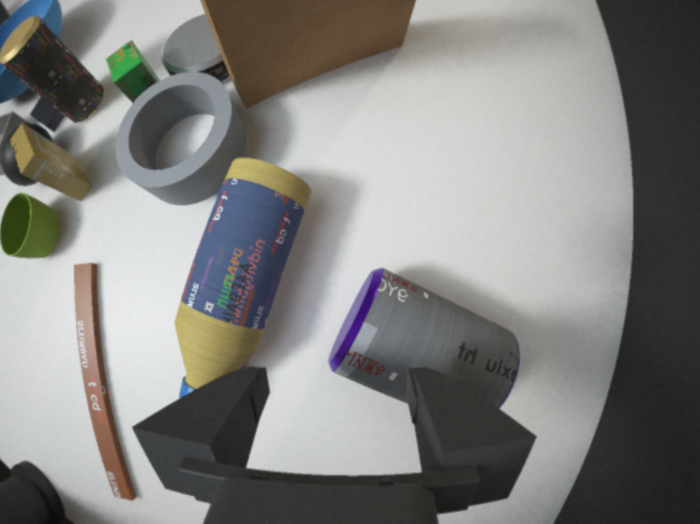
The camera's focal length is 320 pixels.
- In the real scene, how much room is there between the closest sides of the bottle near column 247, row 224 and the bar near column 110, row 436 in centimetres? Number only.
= 10
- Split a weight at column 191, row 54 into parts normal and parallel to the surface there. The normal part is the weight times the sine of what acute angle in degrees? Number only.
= 90
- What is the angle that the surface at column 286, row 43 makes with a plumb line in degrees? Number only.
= 0
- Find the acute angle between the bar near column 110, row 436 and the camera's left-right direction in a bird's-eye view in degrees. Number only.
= 84
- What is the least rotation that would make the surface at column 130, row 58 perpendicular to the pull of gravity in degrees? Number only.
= 0
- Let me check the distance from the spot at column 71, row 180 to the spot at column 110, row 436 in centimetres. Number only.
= 23
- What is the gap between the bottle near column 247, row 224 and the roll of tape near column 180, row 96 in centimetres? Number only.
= 1
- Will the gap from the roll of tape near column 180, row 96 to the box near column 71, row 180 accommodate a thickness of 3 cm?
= Yes.
